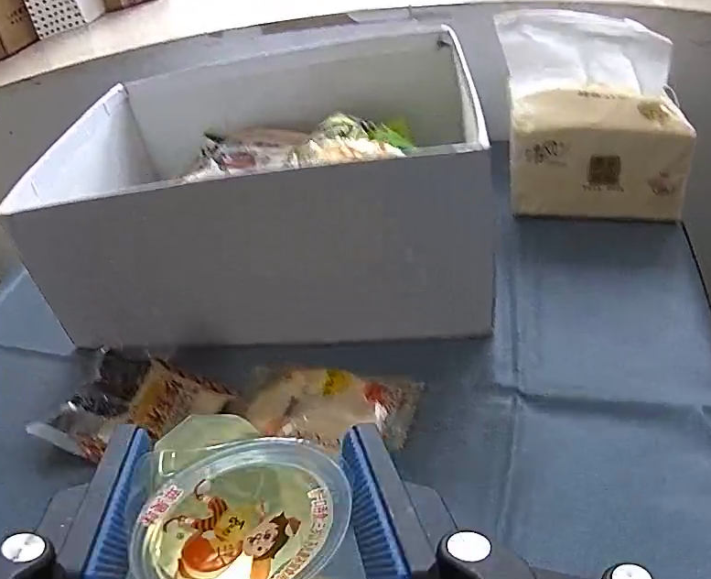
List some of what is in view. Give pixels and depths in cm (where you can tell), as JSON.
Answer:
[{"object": "table", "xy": [617, 396], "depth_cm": 27.7}, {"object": "jelly cup", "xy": [242, 524]}, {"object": "white box", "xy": [252, 249], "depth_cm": 29.5}]

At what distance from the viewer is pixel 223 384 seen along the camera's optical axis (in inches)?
12.83

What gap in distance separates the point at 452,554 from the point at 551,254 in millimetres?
320

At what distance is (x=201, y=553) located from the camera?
105 millimetres

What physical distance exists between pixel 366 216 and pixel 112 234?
5.61 inches

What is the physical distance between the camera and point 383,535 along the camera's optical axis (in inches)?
3.37

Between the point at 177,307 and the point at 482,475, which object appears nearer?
the point at 482,475

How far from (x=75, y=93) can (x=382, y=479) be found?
0.62m

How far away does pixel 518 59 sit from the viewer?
0.37m

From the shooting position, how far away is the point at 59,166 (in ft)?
1.17

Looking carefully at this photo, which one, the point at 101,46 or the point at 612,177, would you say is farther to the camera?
the point at 101,46

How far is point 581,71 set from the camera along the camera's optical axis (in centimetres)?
35.9

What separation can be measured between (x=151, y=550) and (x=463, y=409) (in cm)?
21.1

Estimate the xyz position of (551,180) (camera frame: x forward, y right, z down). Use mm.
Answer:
(376, 140, -75)

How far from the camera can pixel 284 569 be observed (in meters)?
0.11

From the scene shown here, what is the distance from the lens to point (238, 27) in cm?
48.8

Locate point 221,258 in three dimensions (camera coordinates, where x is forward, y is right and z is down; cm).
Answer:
(30.1, -7.3, -1.7)

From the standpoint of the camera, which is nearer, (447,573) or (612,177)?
(447,573)
